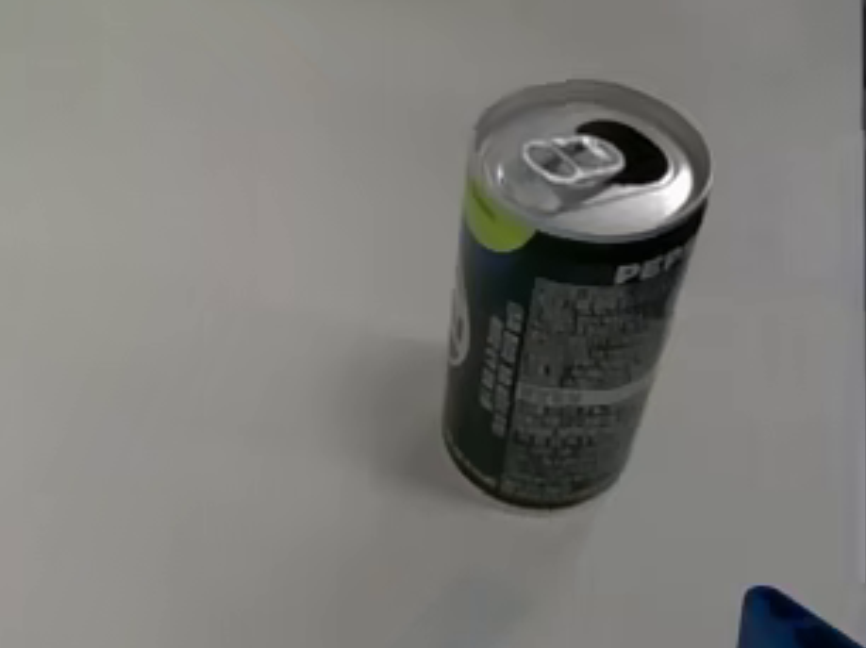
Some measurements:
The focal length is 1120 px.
Can I get the width of the can?
(A) 4.9 cm
(B) 7.6 cm
Answer: (A)
The length of the can is what?
(A) 2.0 cm
(B) 11.0 cm
(C) 6.3 cm
(D) 3.6 cm
Answer: (B)
